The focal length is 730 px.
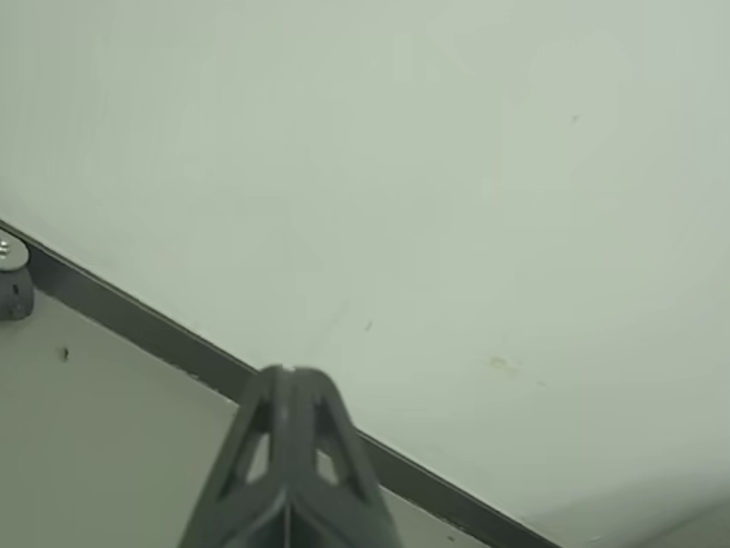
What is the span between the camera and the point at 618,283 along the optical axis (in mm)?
639

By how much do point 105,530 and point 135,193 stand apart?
0.962 feet

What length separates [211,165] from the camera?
621 millimetres

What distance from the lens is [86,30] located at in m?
0.574

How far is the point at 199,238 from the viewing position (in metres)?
0.659

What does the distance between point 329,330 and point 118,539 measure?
10.62 inches

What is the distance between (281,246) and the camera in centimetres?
65.4

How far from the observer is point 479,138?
0.590 metres

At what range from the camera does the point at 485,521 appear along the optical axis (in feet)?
2.617

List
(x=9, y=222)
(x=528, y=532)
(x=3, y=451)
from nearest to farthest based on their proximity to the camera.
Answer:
(x=3, y=451), (x=9, y=222), (x=528, y=532)

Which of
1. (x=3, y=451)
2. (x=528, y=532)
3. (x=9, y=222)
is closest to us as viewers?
(x=3, y=451)

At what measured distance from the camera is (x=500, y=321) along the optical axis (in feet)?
2.195

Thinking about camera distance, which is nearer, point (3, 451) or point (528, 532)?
point (3, 451)

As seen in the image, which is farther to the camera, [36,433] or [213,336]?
[213,336]

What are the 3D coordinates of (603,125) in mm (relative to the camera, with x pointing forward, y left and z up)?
(577, -175, 108)

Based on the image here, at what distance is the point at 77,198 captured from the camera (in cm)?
65.0

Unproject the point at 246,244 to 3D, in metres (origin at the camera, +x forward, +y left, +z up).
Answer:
(0.657, 0.107, 0.026)

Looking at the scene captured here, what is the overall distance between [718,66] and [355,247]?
297 mm

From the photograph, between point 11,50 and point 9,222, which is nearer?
point 11,50

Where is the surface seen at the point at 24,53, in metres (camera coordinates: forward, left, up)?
(0.586, 0.276, 0.180)

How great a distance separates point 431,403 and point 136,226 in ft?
1.088

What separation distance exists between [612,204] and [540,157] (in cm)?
6.9

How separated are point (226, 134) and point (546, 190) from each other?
26.1 centimetres
